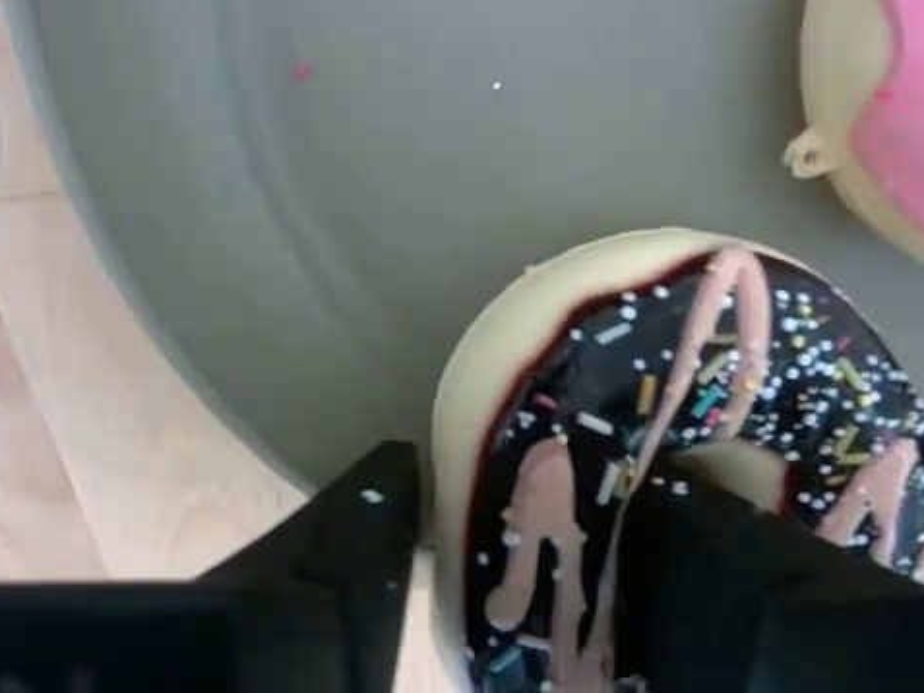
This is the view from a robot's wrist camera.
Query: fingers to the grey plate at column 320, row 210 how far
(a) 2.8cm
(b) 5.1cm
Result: (b)
